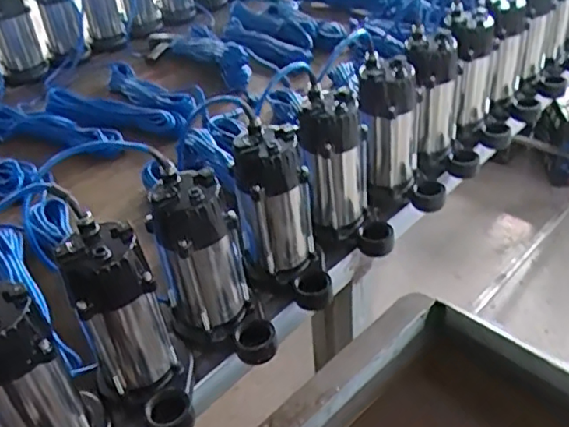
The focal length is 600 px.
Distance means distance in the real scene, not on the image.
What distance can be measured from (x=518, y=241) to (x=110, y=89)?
60.08 inches

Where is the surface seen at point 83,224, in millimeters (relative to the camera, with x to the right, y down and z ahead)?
(-225, 13, 673)

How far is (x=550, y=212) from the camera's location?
2.340 meters

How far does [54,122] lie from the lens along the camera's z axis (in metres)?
1.311

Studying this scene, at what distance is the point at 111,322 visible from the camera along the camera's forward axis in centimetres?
76.8

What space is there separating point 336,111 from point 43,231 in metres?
0.544

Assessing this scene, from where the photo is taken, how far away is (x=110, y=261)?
638 mm

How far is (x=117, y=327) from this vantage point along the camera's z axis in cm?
77.7

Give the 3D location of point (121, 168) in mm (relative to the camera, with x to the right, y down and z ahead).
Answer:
(-335, -92, 1232)

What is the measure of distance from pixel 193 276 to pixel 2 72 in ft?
3.932

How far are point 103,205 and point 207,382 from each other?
0.533m

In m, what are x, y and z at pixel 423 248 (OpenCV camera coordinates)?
(0.511, 0.131, 2.216)

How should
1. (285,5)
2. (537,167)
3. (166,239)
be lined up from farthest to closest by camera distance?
(537,167) > (285,5) > (166,239)

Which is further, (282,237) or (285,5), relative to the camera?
(285,5)

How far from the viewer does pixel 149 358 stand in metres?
0.807

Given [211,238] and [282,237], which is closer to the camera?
[211,238]

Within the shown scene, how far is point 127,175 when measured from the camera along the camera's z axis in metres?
1.217

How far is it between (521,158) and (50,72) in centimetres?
188.0

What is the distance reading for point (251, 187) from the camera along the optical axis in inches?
31.83

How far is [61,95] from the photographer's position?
1438 millimetres

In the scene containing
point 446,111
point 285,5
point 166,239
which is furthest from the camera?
point 285,5

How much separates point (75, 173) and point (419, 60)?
737mm

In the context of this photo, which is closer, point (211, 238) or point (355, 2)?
point (211, 238)
